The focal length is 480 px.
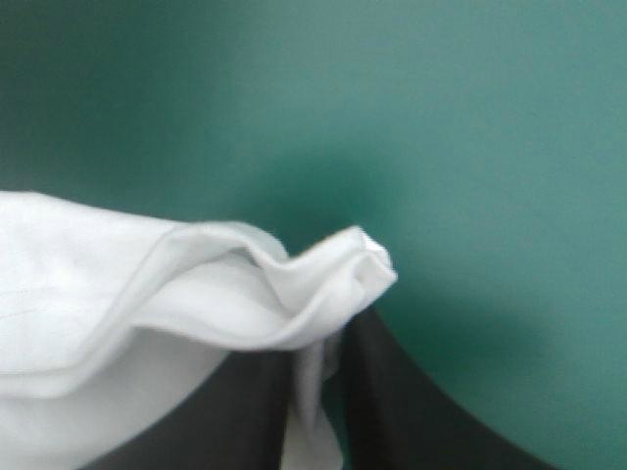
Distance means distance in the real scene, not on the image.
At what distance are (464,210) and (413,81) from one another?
0.111 ft

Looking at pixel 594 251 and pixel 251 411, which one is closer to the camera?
pixel 251 411

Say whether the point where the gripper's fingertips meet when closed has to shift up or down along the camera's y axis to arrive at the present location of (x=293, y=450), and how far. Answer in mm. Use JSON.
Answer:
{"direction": "down", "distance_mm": 27}

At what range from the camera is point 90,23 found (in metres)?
0.120

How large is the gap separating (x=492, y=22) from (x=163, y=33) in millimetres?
79

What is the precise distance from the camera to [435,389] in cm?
8.2

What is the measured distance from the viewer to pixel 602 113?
0.383ft

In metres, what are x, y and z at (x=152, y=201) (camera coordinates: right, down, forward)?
(-0.040, -0.003, 0.122)

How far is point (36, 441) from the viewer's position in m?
0.121

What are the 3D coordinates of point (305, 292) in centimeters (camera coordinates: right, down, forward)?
(-0.2, 1.8, 10.7)

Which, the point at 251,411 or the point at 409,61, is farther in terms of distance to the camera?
the point at 409,61

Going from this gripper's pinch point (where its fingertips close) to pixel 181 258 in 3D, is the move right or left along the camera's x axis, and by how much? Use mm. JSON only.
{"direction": "left", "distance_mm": 31}

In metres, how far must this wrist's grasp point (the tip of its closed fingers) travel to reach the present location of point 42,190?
0.079

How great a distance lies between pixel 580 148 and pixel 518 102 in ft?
0.061

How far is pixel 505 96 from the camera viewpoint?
0.384ft

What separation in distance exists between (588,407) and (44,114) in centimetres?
15.4

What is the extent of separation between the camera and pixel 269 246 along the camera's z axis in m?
0.114

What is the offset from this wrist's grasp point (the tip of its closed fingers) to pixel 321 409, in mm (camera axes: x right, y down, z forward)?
(1, 18, 0)

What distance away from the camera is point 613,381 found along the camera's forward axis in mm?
121

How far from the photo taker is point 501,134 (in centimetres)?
11.8

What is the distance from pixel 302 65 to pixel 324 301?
0.189 feet

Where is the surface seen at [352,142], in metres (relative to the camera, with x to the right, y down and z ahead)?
(0.010, -0.017, 0.119)

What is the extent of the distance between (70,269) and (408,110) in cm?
9.1

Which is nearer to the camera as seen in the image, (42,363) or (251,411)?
(251,411)

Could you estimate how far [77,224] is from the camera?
117mm
